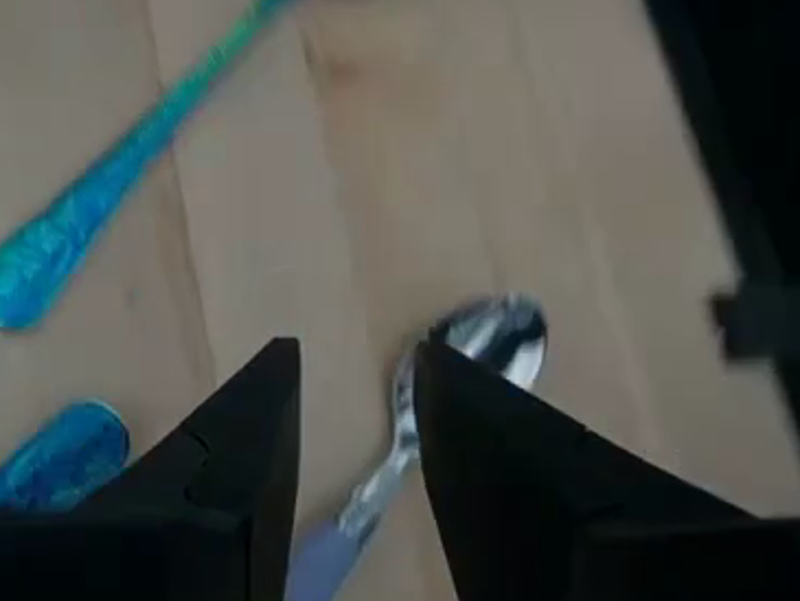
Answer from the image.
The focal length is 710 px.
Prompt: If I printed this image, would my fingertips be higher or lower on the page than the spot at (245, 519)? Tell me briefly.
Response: The fingertips are higher in the image.

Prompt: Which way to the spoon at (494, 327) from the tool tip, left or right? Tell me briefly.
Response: The spoon at (494, 327) lies to the gripper's right.

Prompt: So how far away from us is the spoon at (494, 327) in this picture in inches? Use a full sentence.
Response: The distance between the lens and the spoon at (494, 327) is 8 inches.

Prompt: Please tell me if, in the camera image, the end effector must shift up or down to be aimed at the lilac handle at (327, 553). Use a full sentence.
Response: Judging by the wrist camera, the tool tip reaches alignment with the lilac handle at (327, 553) by moving down.

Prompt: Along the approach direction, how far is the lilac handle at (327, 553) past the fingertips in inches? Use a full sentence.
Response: The approach depth from the fingertips to the lilac handle at (327, 553) is about 2 inches.

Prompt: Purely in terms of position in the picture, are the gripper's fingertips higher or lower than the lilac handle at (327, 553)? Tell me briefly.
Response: The gripper's fingertips are higher in the picture.

